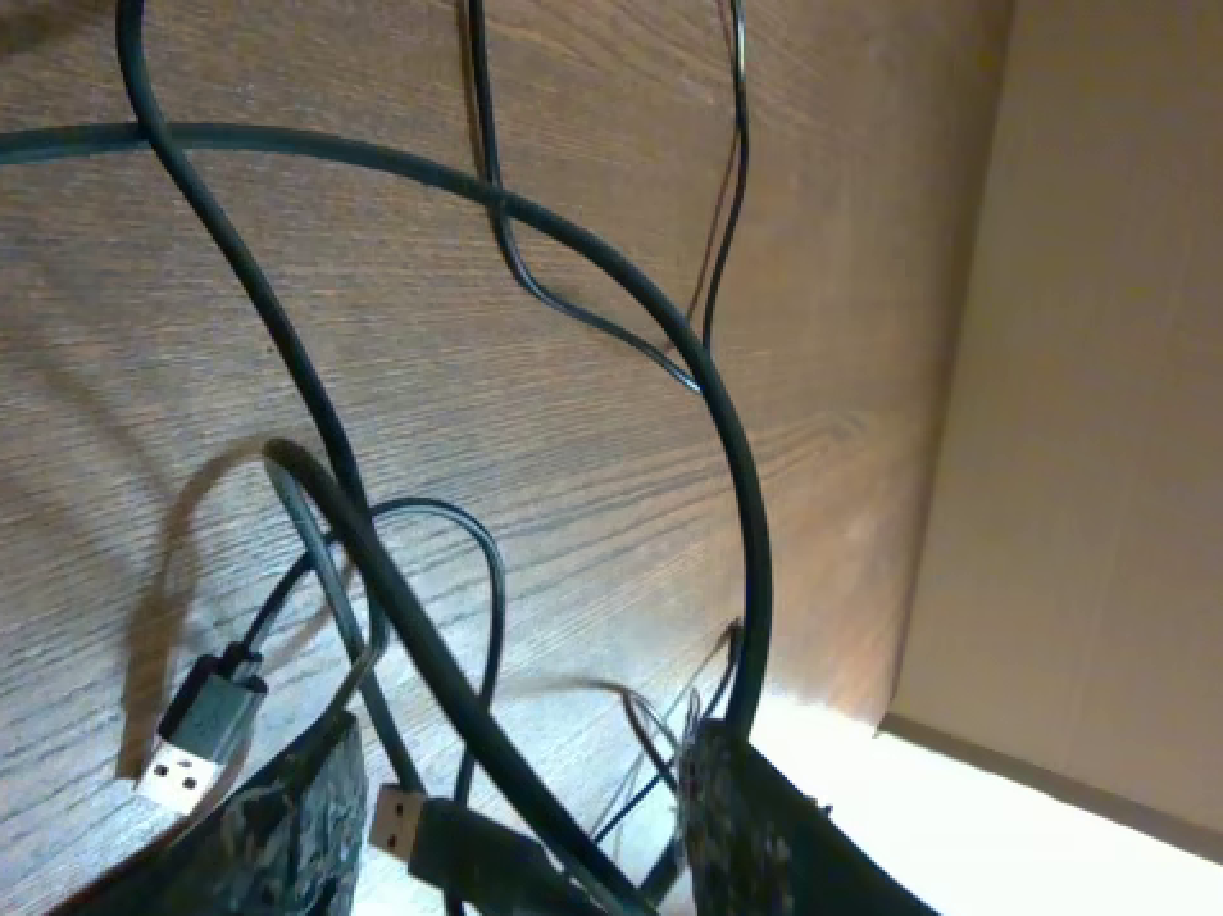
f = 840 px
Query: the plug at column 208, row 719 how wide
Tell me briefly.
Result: I'd say 1.6 cm.
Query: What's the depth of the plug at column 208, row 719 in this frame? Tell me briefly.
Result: 16.4 cm, roughly.
